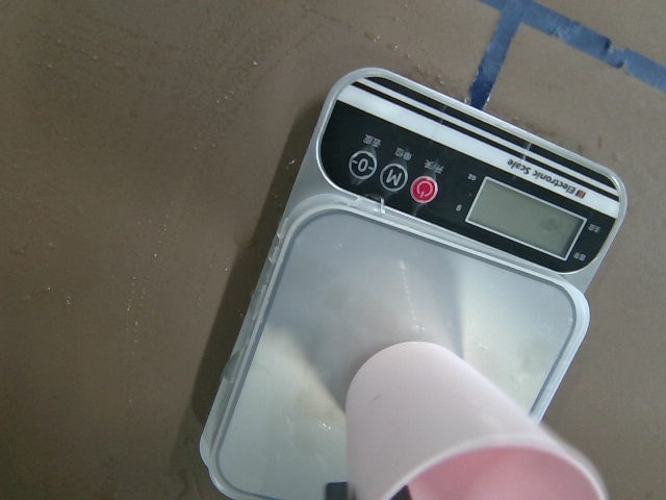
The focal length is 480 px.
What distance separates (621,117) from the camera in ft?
0.757

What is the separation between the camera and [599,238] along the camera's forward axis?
0.226 metres

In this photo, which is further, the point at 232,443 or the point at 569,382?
the point at 569,382

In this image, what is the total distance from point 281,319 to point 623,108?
0.619ft

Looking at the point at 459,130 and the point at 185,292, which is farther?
the point at 185,292

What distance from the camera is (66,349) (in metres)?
0.235

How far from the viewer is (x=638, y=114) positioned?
0.758 ft

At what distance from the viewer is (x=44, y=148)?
21.0 centimetres

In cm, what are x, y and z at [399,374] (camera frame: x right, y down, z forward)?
(2.6, 4.8, 19.0)

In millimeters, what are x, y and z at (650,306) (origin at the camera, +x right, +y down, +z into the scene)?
(172, 29, 262)

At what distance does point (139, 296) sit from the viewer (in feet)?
0.760

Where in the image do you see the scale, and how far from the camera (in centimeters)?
(416, 280), 21.0 centimeters

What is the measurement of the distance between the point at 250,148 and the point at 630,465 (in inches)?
11.34

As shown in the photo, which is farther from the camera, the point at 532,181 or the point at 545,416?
the point at 545,416

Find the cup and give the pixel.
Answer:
(458, 428)

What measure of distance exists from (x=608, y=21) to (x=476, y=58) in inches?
2.47

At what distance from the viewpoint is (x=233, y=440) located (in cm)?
22.2

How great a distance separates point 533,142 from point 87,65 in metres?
0.193

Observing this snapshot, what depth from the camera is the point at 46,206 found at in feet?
0.709
